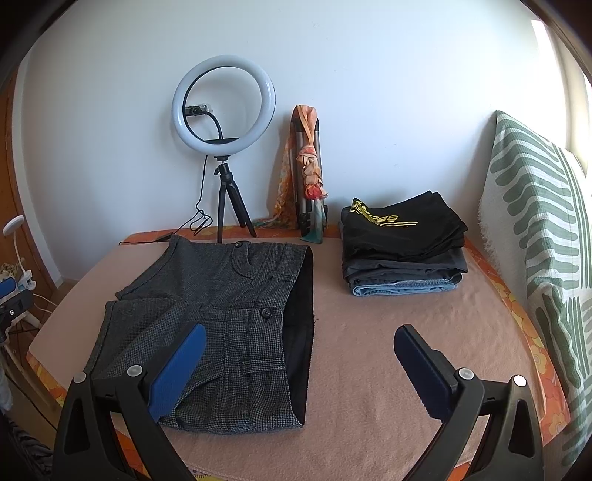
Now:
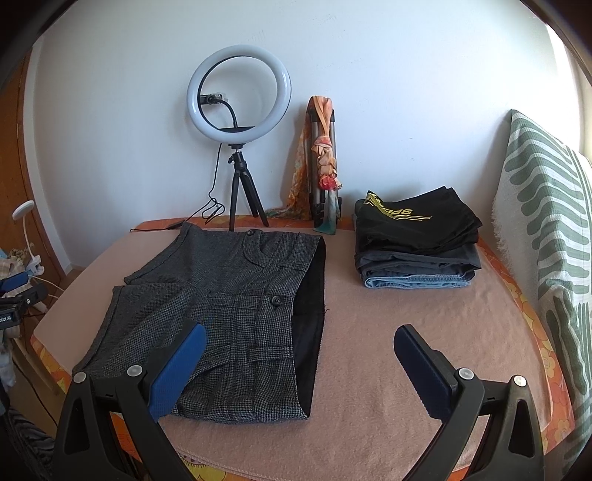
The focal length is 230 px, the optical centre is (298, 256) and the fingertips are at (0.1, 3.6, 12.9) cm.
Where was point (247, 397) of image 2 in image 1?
[242, 408]
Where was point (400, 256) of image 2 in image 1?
[386, 264]
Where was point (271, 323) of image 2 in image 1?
[262, 336]
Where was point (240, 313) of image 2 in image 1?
[232, 326]
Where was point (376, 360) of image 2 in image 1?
[366, 367]
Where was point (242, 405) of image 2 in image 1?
[239, 417]
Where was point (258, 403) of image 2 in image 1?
[254, 414]
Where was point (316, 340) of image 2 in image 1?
[306, 350]
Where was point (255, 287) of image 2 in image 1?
[245, 300]
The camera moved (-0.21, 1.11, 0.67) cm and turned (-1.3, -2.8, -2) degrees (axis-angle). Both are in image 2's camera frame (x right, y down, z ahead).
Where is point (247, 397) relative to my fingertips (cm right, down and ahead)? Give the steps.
Same point in image 1: (242, 408)
Lens distortion: too large to triangulate
Depth ≈ 20.0 cm
Right of the camera ≈ -5.3 cm
Down from the camera ≈ 14.5 cm
From the fingertips = (right, down, depth) - fingertips = (-5.3, 14.5, 20.0) - (0.1, 3.6, 12.9) = (-5.4, 10.9, 7.1) cm
Between the fingers? no
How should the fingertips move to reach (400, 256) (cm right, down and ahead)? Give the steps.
Same point in image 1: (386, 264)
Lens distortion: small
With the camera's turn undone = (386, 264) rotated by (1.3, 2.8, 2) degrees = (399, 262)
Shift in y = 262 - 256 = 6 px, too small to triangulate
Depth ≈ 33.7 cm
Right of the camera ≈ 16.1 cm
Down from the camera ≈ 0.0 cm
From the fingertips = (right, down, depth) - fingertips = (16.1, 0.0, 33.7) - (0.1, 3.6, 12.9) = (16.0, -3.6, 20.8) cm
Between the fingers? no
